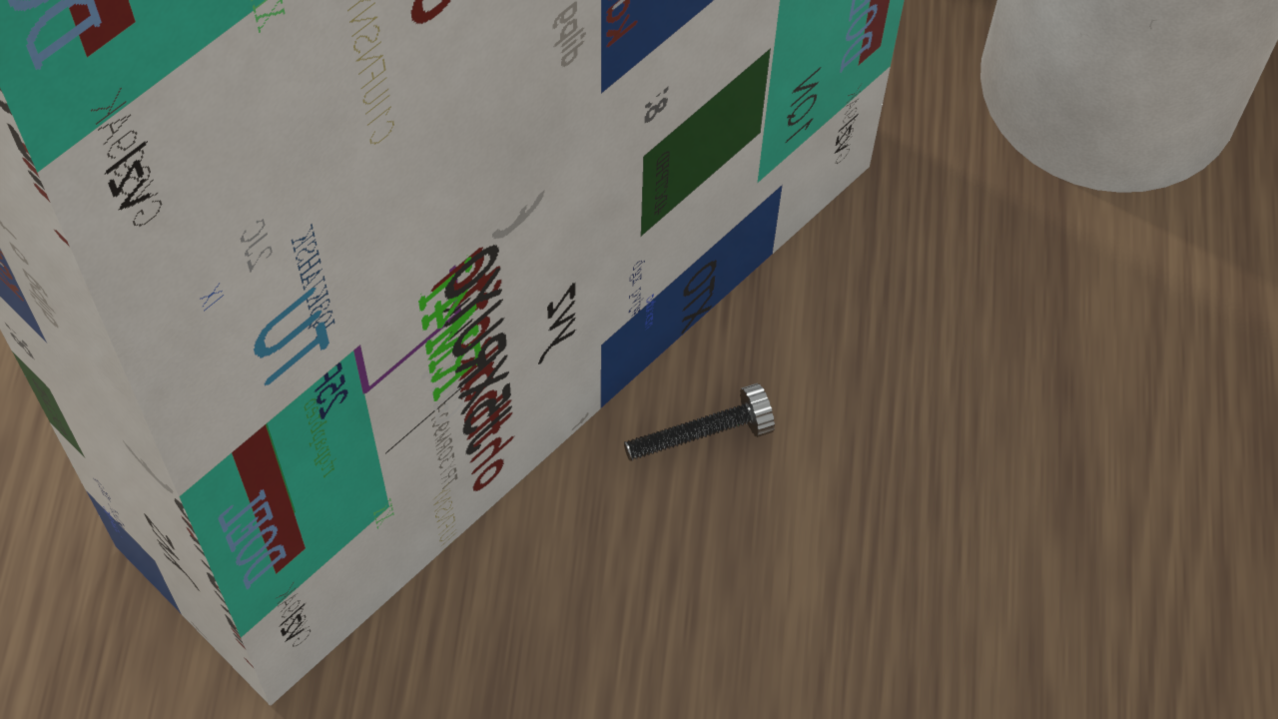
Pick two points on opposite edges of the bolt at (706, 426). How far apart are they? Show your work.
True span ~ 3.5 cm
Edge pixels: (626, 453), (770, 405)
Apparent span = sqrt((770 - 626)**2 + (453 - 405)**2) = 152 px
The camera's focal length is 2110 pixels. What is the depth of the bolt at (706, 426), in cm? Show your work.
Distance from the camera = focal length * true span / apparent span = 2110 * 3.5 / 152 = 48.6 cm
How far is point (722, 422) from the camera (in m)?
0.487
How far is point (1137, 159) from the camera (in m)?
0.513
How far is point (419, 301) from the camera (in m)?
0.381
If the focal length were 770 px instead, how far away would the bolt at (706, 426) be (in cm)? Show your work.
Distance from the camera = focal length * true span / apparent span = 770 * 3.5 / 152 = 17.7 cm
